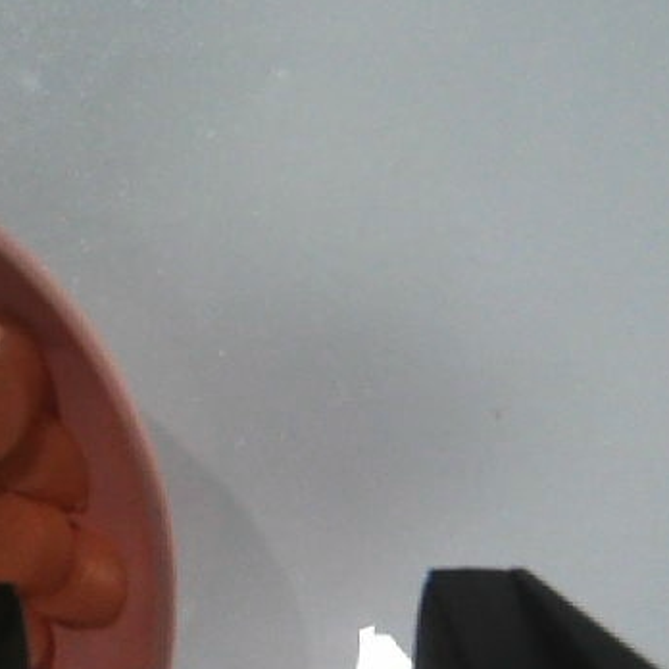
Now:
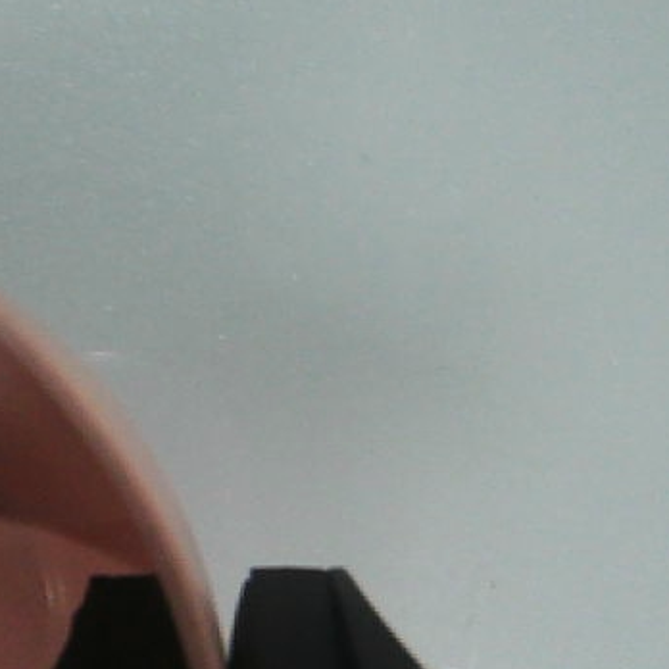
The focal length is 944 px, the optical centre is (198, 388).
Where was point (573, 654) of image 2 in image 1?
[595, 479]
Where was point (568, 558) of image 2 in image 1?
[565, 369]
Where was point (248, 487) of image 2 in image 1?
[174, 369]
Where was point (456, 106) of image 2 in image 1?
out of view
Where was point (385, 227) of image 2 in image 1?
[270, 26]
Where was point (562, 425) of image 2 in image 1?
[527, 214]
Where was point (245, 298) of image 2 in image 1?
[121, 147]
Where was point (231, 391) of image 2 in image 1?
[128, 260]
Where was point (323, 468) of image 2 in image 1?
[257, 327]
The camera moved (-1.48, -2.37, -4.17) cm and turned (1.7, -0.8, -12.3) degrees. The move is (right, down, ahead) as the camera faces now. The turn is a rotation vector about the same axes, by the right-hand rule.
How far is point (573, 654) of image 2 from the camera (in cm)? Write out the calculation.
Match in image 1: (595, 479)
Lens distortion: small
Without the rotation = (595, 479) rotated by (-1.7, 0.8, 12.3) degrees = (581, 593)
Shift in y = 593 - 654 = -61 px
Pixels from centre = 593 - 388 = 205 px
Depth = (focal length * move down - pixels from centre * move ahead) / shift = (944 * (-2.37) - 205 * (-4.17)) / (-61) = (-2237.28 - (-854.85)) / (-61) = -1382.43 / (-61) = 22.7 cm
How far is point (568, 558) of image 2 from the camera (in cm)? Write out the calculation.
Match in image 1: (565, 369)
Lens distortion: small
Without the rotation = (565, 369) rotated by (-1.7, 0.8, 12.3) degrees = (573, 477)
Shift in y = 477 - 558 = -81 px
Pixels from centre = 477 - 388 = 89 px
Depth = (focal length * move down - pixels from centre * move ahead) / shift = (944 * (-2.37) - 89 * (-4.17)) / (-81) = (-2237.28 - (-371.13)) / (-81) = -1866.15 / (-81) = 23.0 cm
